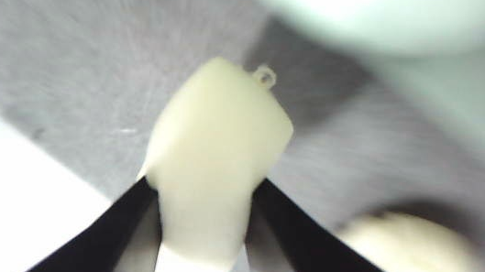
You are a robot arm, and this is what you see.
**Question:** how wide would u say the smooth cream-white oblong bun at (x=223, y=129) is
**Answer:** About 3.1 cm.

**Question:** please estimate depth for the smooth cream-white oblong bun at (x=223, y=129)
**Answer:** About 10.3 cm.

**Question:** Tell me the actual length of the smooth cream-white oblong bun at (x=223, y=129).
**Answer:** About 5.3 cm.

